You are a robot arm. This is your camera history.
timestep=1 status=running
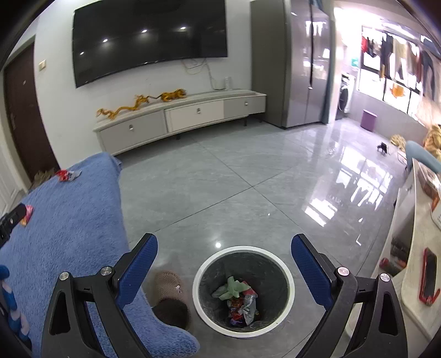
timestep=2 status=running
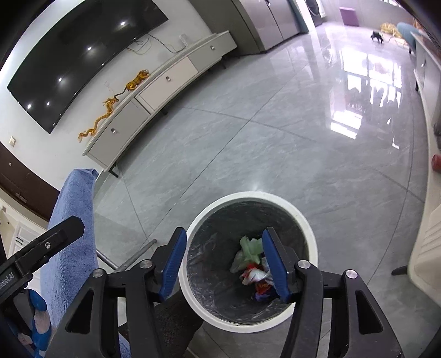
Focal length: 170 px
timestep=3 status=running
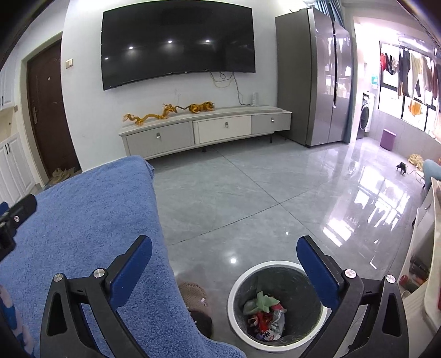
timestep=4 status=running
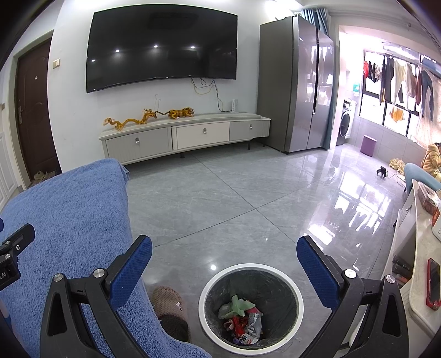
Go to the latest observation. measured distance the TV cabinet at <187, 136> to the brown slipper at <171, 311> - 1.386m
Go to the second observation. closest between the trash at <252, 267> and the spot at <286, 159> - The trash at <252, 267>
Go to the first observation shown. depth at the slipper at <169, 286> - 0.509m
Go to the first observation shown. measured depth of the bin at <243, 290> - 0.466m
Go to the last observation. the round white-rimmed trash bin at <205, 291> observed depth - 0.341m
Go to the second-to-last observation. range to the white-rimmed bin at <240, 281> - 0.368m
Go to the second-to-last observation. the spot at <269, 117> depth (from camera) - 1.694m
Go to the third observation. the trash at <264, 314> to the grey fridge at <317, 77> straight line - 1.933m
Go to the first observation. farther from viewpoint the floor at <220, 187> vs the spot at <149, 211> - The floor at <220, 187>
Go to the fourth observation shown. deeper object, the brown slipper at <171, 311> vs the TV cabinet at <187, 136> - The TV cabinet
